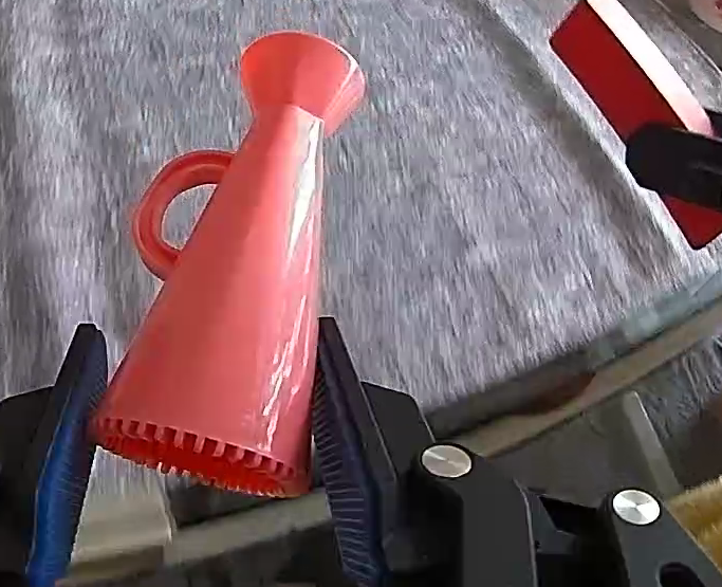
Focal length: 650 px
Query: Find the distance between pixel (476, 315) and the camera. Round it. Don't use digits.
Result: Twenty-eight centimetres
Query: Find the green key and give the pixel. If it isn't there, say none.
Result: none
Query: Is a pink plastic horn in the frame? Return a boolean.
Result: True
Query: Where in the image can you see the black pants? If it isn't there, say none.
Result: none
